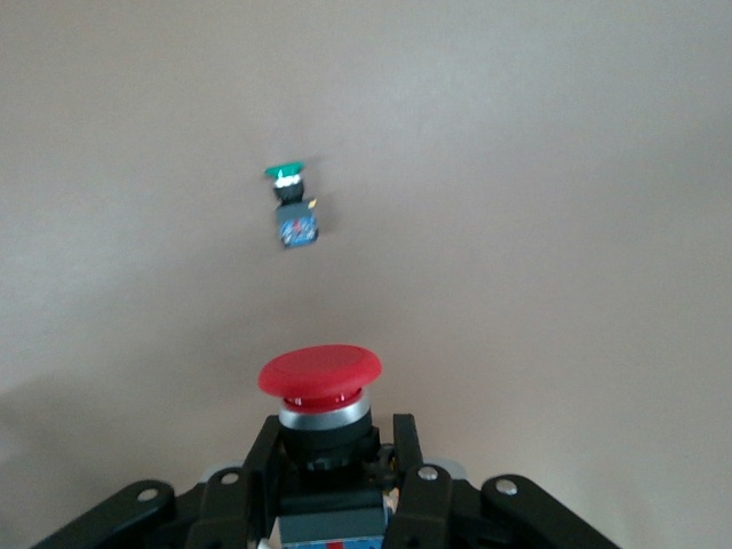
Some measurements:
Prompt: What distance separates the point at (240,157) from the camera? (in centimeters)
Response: About 44.0 cm

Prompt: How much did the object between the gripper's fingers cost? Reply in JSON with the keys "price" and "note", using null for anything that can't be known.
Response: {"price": null, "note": "The photo doesn't show what it cost."}

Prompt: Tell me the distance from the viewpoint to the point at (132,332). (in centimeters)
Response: About 48.8 cm

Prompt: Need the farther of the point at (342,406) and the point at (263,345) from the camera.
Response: The point at (263,345)

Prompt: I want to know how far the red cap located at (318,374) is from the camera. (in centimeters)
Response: About 13.9 cm

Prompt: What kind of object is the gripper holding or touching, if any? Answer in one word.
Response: Button

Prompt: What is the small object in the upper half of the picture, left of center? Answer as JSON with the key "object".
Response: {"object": "a push button with a green top and a dark body"}

